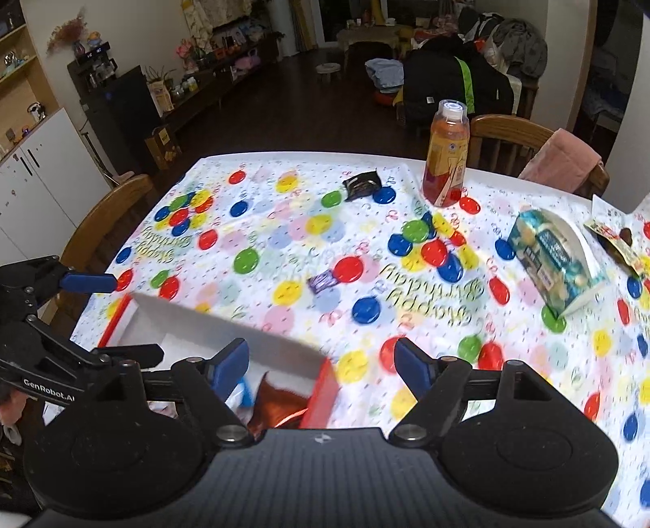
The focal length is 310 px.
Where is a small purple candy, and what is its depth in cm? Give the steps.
Position in the image: (322, 282)
Opposite edges: (309, 288), (334, 276)
Size in pixels = √((334 − 309)² + (288 − 276)²) = 28 px
True size ≈ 3.9 cm
Distance from the camera = focal length × true size / size in pixels = 310 × 3.9 / 28 = 43.2 cm
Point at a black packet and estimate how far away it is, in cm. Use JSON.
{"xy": [363, 184], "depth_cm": 52.0}
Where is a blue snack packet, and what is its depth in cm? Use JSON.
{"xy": [245, 390], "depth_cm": 35.0}
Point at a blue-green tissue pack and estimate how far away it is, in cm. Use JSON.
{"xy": [557, 260], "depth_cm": 32.4}
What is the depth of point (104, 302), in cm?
47.3
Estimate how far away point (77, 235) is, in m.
0.584
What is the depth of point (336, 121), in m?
2.150
